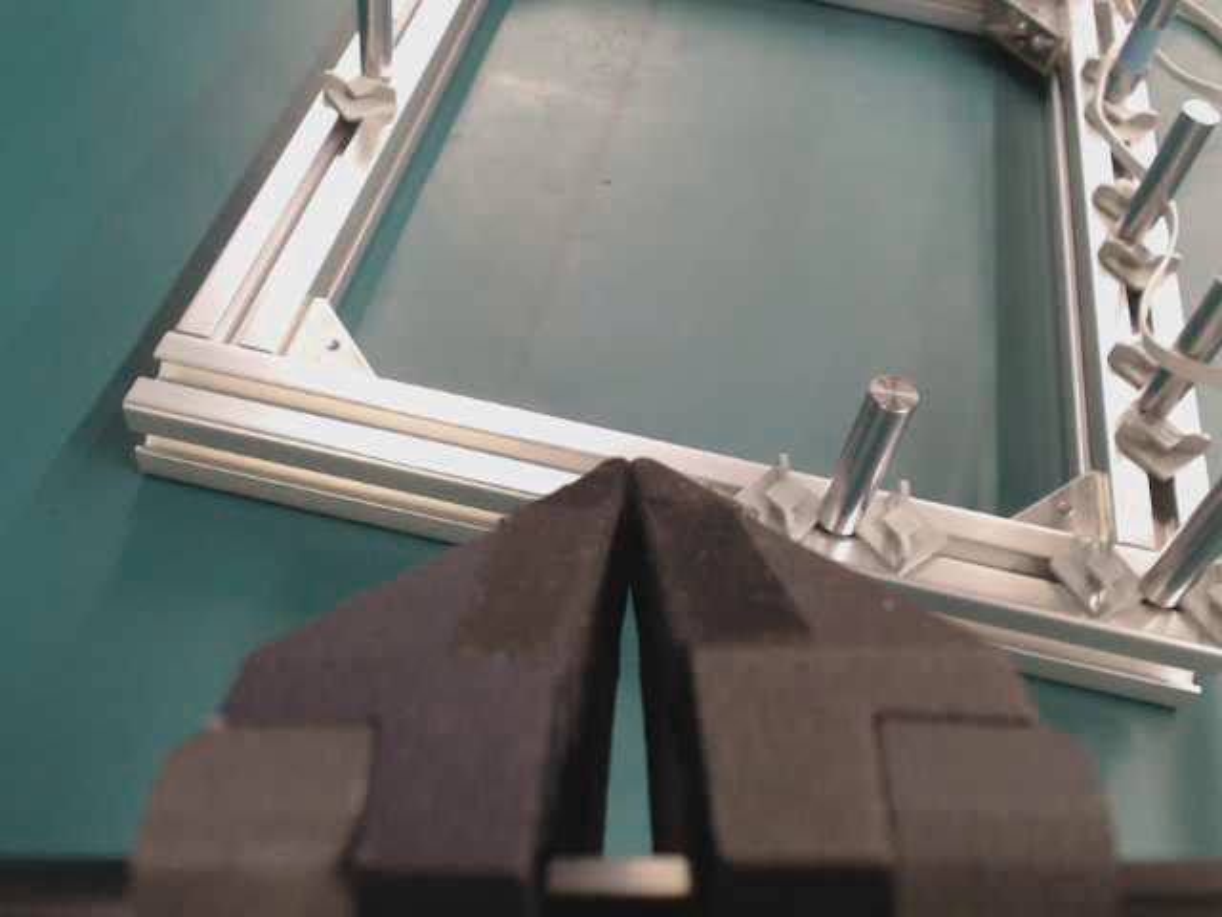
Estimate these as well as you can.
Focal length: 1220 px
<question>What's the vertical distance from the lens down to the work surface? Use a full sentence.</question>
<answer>The camera is 11.2 inches above the work surface.</answer>
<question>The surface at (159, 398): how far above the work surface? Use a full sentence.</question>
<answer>Measured up from the work surface, the surface at (159, 398) is at 1.0 inches.</answer>
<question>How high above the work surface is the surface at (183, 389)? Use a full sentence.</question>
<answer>Relative to the work surface, the height of the surface at (183, 389) is 1.0 inches.</answer>
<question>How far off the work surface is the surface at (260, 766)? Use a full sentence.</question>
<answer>The surface at (260, 766) is 8.9 inches above the work surface.</answer>
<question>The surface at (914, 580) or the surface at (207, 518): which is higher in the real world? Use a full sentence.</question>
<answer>The one that's higher is the surface at (914, 580).</answer>
